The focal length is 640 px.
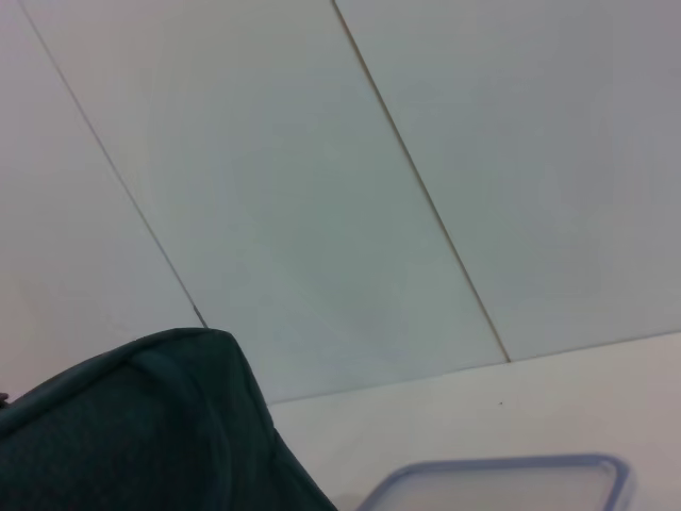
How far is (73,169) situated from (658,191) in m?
0.670

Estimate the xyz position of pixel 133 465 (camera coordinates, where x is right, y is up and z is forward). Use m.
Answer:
(-0.106, -0.102, 0.320)

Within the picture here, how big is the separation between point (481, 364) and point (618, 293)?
5.67 inches

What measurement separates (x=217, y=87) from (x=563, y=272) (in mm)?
363

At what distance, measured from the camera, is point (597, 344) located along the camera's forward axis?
50.9cm

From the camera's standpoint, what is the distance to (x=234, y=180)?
2.185ft

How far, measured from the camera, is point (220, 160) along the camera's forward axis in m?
0.666

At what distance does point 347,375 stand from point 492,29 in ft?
1.248

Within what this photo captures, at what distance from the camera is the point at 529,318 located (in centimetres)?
53.3

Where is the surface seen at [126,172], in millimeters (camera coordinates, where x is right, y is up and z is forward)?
(-260, 100, 760)

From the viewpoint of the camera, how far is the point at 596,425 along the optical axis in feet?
1.341

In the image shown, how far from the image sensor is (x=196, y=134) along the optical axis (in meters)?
0.669

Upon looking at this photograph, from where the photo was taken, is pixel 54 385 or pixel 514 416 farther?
pixel 514 416

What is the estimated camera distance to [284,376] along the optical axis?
0.747m

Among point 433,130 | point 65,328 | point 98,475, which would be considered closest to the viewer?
point 98,475

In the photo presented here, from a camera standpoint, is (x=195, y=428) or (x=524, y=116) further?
(x=524, y=116)

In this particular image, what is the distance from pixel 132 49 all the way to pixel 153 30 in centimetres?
4.2

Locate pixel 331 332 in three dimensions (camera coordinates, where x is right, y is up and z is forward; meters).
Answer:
(-0.017, -0.079, 0.675)

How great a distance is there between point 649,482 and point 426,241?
0.275 m

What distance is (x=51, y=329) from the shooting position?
101.6 cm

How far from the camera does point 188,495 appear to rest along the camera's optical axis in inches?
12.90

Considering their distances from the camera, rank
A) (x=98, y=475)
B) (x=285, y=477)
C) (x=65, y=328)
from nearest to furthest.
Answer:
(x=98, y=475), (x=285, y=477), (x=65, y=328)

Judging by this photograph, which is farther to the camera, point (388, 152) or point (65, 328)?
point (65, 328)
